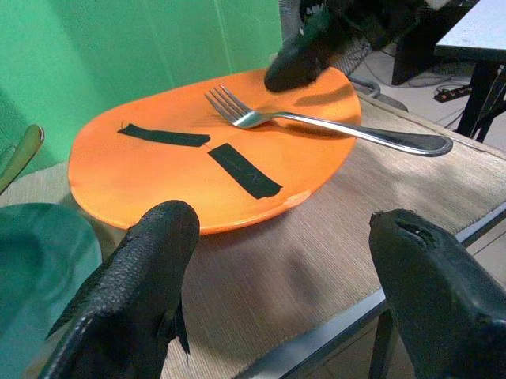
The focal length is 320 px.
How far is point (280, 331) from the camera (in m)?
0.187
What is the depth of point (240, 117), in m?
0.259
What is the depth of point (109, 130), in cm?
27.0
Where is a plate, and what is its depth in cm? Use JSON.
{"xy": [158, 174], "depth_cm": 22.0}
